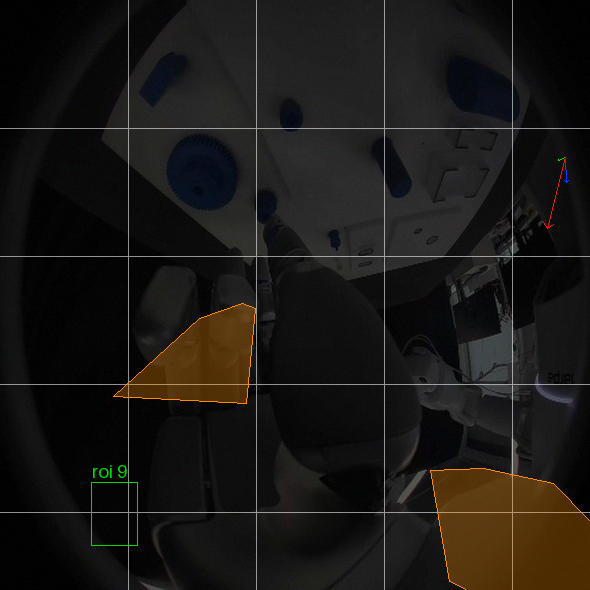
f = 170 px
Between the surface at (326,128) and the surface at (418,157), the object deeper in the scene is the surface at (418,157).
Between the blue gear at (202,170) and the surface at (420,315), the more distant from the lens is the surface at (420,315).
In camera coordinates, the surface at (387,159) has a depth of 8.6 centimeters.
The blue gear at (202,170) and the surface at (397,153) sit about 15.5 centimeters from each other.
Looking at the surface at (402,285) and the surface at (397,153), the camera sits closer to the surface at (397,153).
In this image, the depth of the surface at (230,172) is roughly 11.2 centimeters.
